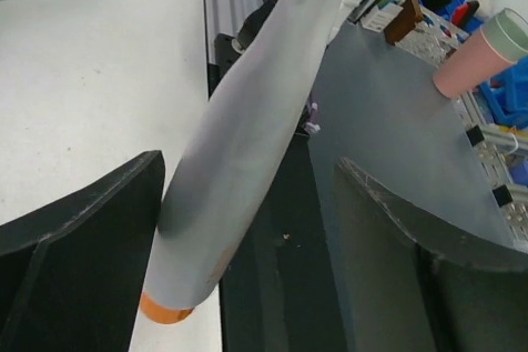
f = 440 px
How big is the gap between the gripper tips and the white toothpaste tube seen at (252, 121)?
1.9 inches

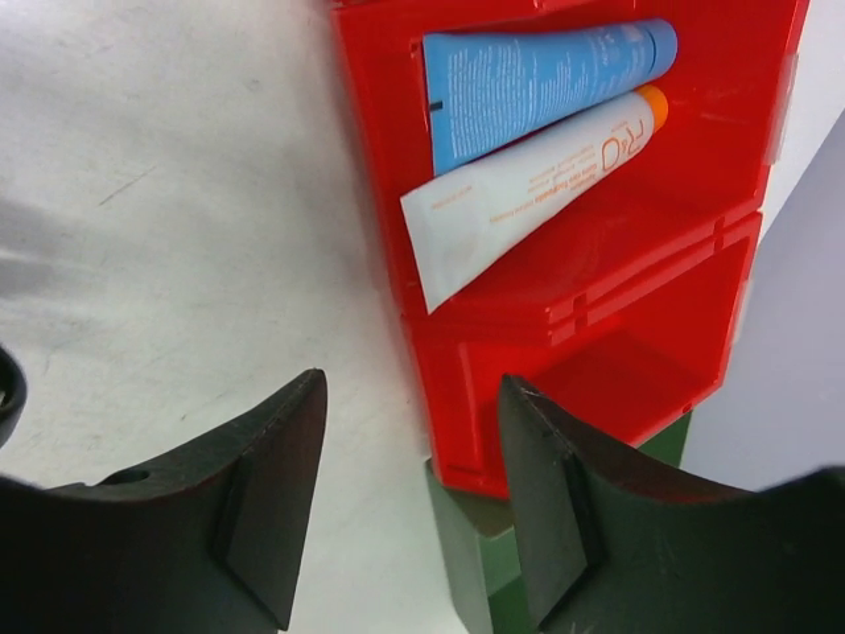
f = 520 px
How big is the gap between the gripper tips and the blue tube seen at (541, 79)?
5.1 inches

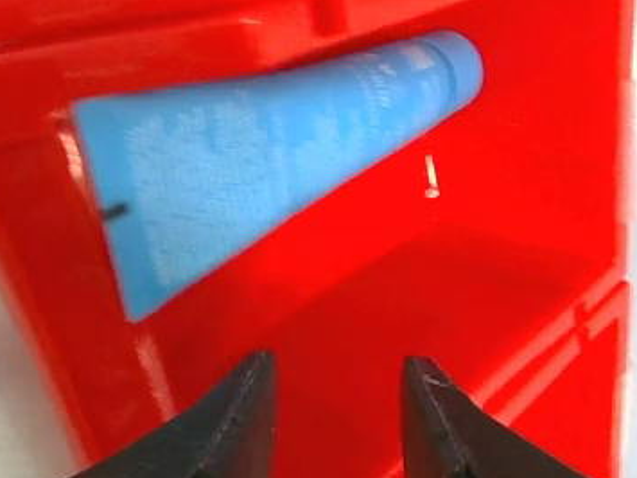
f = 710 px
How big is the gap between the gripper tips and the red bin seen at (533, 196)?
4.9 inches

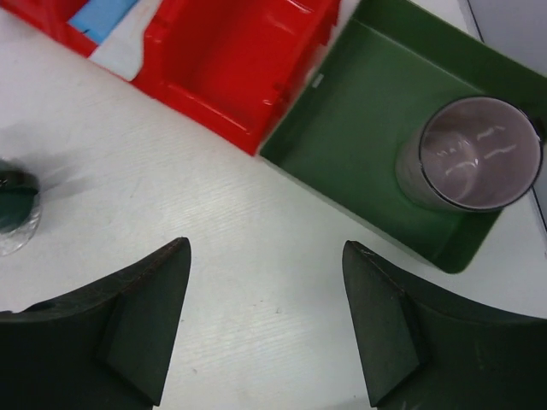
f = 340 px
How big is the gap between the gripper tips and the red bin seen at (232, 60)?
10.7 inches

